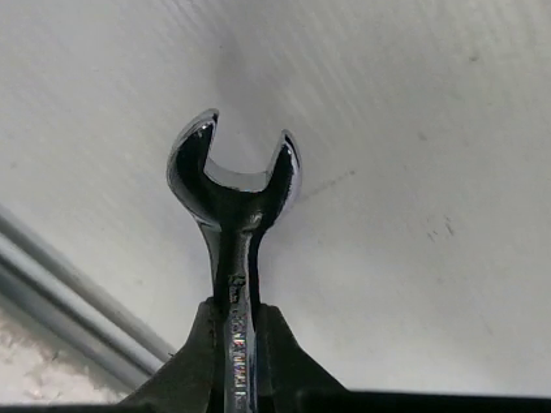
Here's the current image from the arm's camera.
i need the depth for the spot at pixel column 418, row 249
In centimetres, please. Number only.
17.1

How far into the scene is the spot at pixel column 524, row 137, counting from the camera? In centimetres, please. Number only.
14.7

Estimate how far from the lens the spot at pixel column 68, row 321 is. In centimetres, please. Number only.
19.8

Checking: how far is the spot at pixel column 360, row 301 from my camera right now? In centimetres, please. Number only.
18.6

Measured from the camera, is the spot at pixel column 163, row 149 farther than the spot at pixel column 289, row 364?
Yes

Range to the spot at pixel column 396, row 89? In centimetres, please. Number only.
14.0

